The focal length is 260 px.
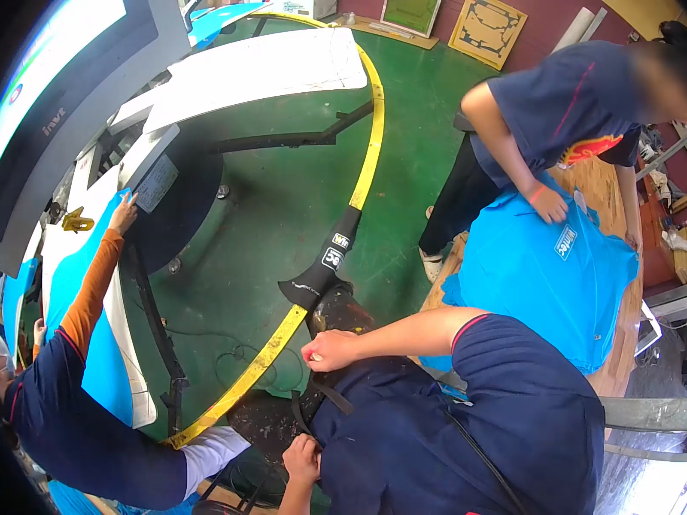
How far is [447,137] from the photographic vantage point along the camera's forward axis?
5.758 feet

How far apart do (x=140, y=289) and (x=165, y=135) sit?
2.113 feet

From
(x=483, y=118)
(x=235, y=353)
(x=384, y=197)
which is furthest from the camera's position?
(x=384, y=197)

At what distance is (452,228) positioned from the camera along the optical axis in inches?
36.64

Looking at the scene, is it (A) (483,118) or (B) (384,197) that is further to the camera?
(B) (384,197)

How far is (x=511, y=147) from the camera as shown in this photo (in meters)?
0.441

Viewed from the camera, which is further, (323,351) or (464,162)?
(464,162)

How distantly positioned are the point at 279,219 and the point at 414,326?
1.216 metres

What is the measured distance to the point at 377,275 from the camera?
1398mm

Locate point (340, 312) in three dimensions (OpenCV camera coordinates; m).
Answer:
(-0.008, 0.137, 0.643)

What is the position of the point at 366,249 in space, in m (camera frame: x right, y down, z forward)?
(0.122, -0.043, 1.429)

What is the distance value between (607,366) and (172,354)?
1.628 metres

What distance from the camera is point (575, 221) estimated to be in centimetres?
53.3

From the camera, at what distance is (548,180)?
58.6cm

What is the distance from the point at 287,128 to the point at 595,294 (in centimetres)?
204.1

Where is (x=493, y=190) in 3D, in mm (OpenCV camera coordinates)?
(411, -192, 629)

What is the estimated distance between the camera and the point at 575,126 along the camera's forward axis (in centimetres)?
28.0

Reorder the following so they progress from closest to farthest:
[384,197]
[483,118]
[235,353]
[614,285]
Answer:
[483,118]
[614,285]
[235,353]
[384,197]

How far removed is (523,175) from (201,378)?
169.2cm

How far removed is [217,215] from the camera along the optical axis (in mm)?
1453

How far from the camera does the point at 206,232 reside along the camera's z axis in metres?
1.437

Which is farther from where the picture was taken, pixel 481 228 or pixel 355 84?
pixel 355 84

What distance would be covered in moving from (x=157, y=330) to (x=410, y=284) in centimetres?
128.0
